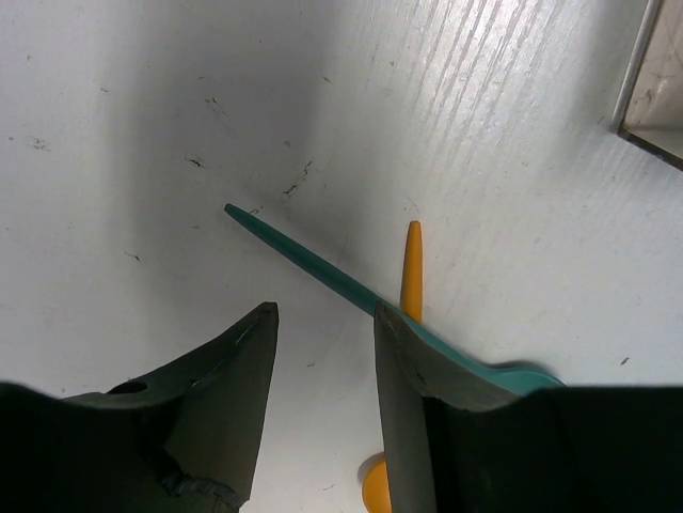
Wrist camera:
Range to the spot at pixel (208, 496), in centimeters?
8 cm
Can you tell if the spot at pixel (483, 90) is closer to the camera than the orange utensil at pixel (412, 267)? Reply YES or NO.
YES
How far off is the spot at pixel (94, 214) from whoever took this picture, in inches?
6 in
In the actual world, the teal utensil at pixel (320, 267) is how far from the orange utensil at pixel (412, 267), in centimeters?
4 cm
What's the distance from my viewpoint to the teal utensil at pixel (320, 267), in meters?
0.16 m
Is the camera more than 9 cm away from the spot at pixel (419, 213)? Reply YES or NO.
YES
